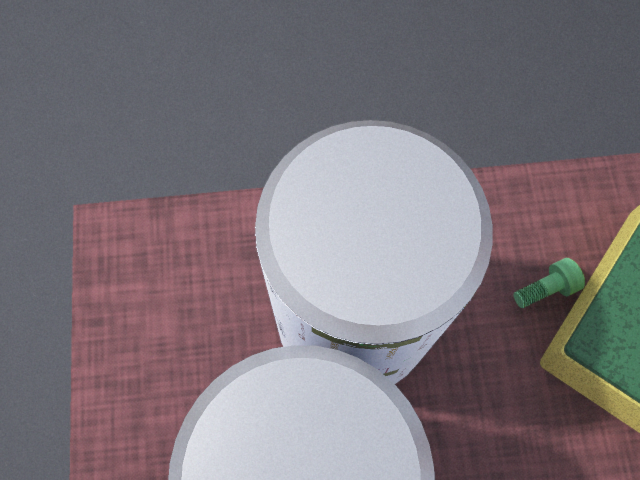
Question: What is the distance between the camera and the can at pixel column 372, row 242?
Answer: I'd say 7.5 inches.

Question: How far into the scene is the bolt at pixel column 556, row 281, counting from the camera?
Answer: 11.9 inches or so.

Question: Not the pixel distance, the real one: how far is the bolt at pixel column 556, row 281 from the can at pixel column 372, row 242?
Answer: They're about 5.6 inches apart.

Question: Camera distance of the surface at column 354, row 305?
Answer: The camera is 7.2 inches from the surface at column 354, row 305.

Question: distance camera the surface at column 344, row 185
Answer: Around 7.7 inches.

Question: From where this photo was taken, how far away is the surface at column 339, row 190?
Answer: The camera is 7.7 inches from the surface at column 339, row 190.

